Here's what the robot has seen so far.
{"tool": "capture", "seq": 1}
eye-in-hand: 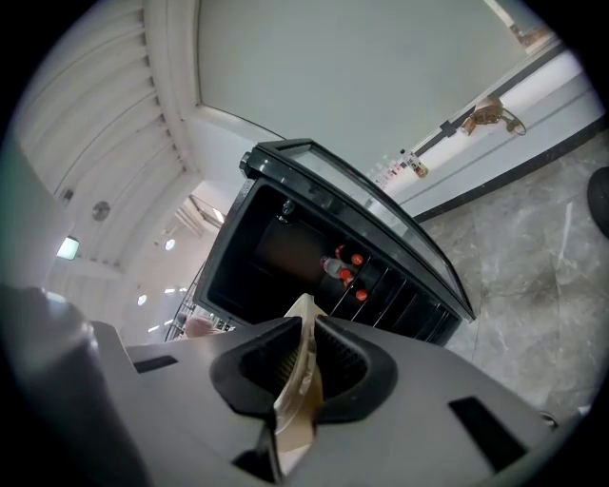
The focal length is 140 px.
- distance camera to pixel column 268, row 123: 1.188 m
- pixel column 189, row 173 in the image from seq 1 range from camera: 2.089 m
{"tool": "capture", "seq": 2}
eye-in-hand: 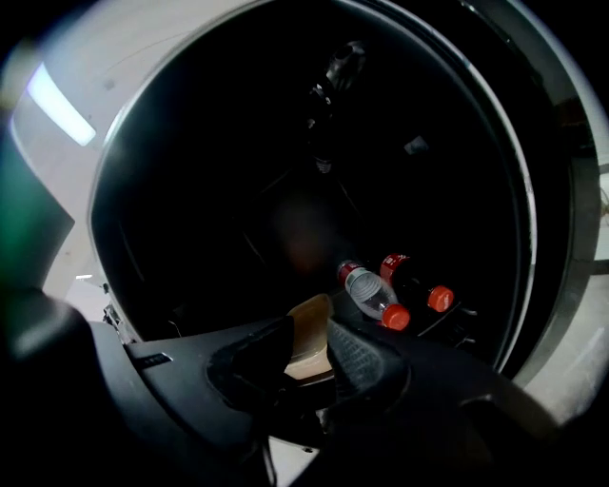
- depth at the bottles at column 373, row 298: 0.206 m
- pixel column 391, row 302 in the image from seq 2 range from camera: 0.186 m
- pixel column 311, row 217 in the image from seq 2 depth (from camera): 0.362 m
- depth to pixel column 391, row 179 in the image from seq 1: 1.182 m
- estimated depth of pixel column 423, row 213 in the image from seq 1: 1.064 m
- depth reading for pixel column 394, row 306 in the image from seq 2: 0.158 m
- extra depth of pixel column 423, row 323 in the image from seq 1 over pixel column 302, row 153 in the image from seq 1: 0.146 m
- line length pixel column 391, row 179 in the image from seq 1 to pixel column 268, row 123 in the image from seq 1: 1.343 m
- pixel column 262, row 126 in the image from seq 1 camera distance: 1.238 m
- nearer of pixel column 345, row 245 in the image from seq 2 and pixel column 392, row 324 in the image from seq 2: pixel column 392, row 324 in the image from seq 2
